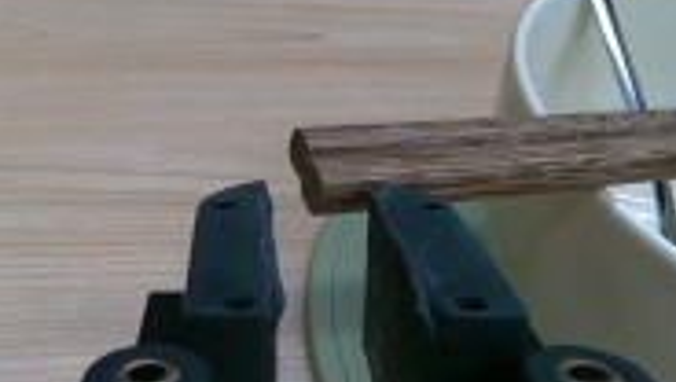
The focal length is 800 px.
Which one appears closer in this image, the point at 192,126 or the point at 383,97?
the point at 192,126

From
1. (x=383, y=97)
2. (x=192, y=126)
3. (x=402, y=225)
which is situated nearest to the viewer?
(x=402, y=225)

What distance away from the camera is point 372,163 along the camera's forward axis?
10.8 cm

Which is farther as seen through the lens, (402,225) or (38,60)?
(38,60)

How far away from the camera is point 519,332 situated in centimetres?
7.6

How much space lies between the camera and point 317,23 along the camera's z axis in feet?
0.923

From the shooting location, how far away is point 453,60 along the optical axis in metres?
0.284

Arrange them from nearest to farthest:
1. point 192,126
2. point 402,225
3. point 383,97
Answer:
1. point 402,225
2. point 192,126
3. point 383,97

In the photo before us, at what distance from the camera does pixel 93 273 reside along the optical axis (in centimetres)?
17.8

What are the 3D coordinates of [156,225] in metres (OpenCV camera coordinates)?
(-0.045, 0.009, 0.194)

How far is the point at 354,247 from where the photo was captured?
7.89 inches

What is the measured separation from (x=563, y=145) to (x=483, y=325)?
49mm

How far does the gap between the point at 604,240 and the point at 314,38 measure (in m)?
0.174

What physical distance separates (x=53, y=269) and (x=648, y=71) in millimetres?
152

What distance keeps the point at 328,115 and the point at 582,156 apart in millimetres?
135

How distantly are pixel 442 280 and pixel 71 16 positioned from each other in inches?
8.06

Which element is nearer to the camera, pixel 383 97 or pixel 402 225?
pixel 402 225

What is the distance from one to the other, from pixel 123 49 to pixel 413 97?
0.094 meters

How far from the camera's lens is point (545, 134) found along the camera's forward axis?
11.9 cm

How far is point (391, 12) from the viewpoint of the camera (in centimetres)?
29.9

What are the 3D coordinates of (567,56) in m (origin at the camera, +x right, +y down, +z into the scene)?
(0.052, -0.031, 0.190)

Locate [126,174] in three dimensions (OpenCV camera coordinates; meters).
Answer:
(-0.056, -0.004, 0.204)

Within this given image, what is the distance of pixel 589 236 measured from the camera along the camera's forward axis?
0.118 m
